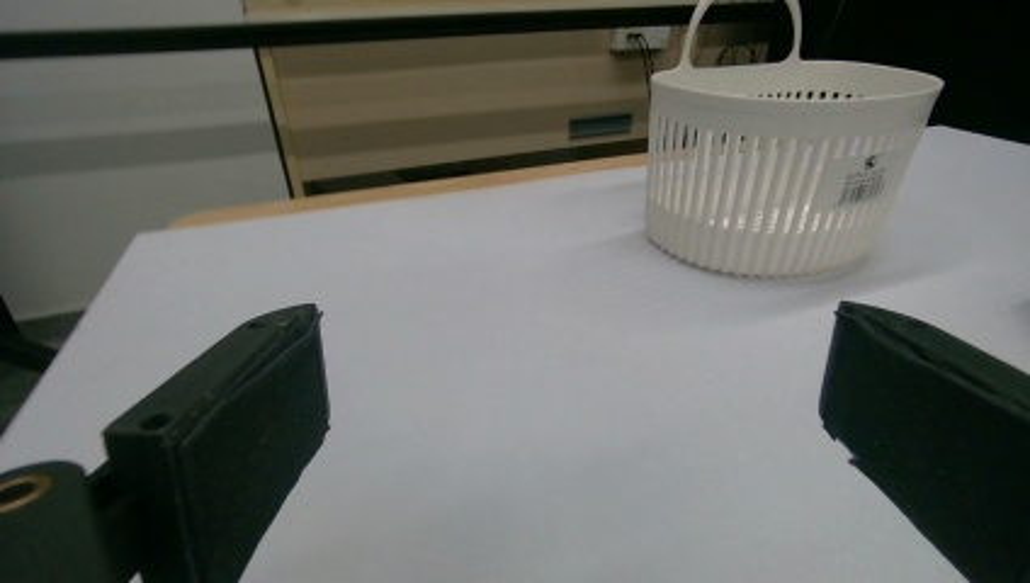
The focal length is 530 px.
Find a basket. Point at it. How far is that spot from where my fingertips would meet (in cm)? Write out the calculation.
Where the fingertips would meet: at (561, 326), depth ≈ 11.4 cm
Basket: at (785, 139), depth ≈ 25.9 cm
Forward = object depth - fingertip depth = 25.9 - 11.4 = 14.5 cm
Right of the fingertips ≈ 12.3 cm
Down from the fingertips ≈ -8.3 cm
Straight-line distance = √(forward² + right² + down²) = √(14.5² + 12.3² + (-8.3)²) = 20.7 cm
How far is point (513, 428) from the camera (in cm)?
20.7
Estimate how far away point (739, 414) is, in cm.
21.2
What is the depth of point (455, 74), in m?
1.372
